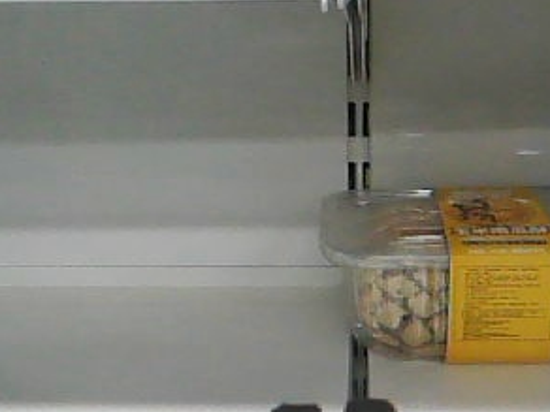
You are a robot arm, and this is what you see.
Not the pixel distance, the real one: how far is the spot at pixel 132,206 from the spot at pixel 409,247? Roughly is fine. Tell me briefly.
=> 11 inches or so.
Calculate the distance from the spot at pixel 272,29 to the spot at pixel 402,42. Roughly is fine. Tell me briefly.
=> Estimated: 4 inches.
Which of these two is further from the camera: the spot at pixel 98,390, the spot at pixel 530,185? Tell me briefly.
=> Farther: the spot at pixel 530,185
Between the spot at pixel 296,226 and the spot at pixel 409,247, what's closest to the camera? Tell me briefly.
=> Should be the spot at pixel 409,247.
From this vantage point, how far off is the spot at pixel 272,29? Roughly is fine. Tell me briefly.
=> 29 inches from the camera.
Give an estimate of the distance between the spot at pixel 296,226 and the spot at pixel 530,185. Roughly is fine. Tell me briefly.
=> roughly 8 inches
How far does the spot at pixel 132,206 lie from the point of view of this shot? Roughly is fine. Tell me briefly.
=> Approximately 31 inches.
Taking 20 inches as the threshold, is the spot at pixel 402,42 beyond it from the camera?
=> yes
